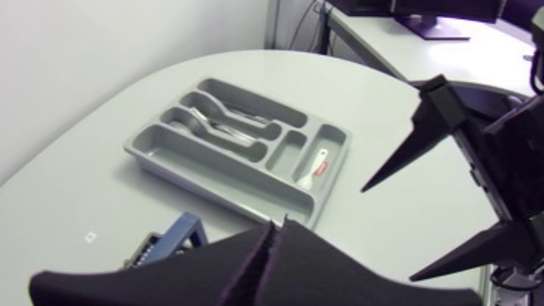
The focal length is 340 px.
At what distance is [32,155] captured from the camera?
618 millimetres

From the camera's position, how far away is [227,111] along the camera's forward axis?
2.339ft

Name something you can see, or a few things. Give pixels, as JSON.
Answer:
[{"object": "drawer organizer", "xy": [187, 173]}]

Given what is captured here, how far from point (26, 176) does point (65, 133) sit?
143 millimetres

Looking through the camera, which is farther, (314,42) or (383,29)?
(314,42)

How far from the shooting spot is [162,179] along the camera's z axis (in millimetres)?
598

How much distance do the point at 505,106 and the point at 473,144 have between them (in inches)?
43.55

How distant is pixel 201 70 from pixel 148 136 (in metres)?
0.328

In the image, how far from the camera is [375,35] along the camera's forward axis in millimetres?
1193

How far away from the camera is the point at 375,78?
3.059 ft

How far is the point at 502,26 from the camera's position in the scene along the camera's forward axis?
1.551m

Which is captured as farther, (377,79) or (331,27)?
(331,27)

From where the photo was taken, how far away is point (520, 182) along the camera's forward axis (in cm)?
18.4

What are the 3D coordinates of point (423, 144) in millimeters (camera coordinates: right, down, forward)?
(107, -6, 223)

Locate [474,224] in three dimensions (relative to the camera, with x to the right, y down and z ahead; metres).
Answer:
(0.391, 0.143, 0.565)

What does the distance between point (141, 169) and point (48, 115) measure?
0.270 metres

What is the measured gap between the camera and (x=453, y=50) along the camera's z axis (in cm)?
120.3

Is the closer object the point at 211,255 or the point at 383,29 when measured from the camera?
the point at 211,255
